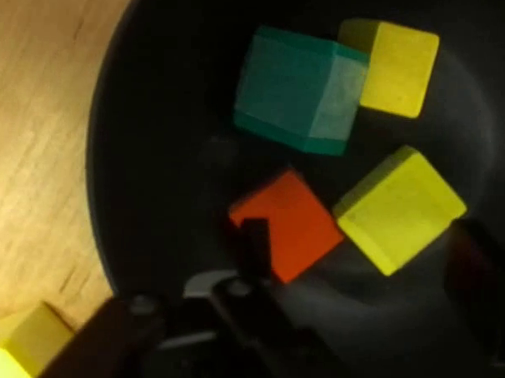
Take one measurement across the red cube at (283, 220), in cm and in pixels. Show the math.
True span ≈ 3.2 cm
Edges: (258, 189), (316, 261)
Span in pixels = √((316 - 258)² + (261 - 189)²) = 92 px
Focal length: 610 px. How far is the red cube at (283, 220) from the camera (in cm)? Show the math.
Depth = focal length × true span / span in pixels = 610 × 3.2 / 92 = 21.2 cm
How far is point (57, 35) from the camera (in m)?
0.221
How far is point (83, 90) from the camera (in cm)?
22.5
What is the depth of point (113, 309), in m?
0.114
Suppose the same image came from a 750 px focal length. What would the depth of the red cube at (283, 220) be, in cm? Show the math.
Depth = focal length × true span / span in pixels = 750 × 3.2 / 92 = 26.1 cm
